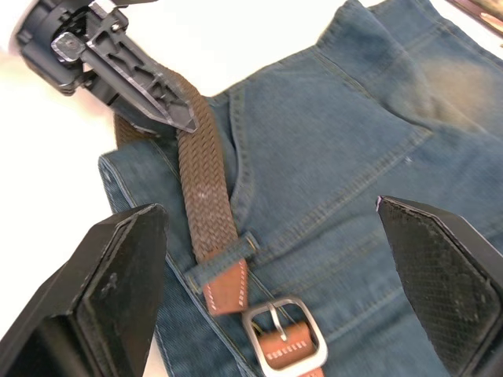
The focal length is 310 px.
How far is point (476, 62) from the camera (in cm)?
35.2
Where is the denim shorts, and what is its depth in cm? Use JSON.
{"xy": [388, 109], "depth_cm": 29.1}
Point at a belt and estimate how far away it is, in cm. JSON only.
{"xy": [292, 351], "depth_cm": 15.7}
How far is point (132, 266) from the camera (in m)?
0.071
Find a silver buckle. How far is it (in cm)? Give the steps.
Position in the image: (313, 361)
Endpoints: (255, 350), (317, 324)
Apparent size = sqrt((317 - 255)**2 + (350 - 324)**2) = 67 px
Physical size ~ 3.6 cm
Distance = focal length * physical size / apparent size = 310 * 3.6 / 67 = 16.7 cm
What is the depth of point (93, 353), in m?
0.057
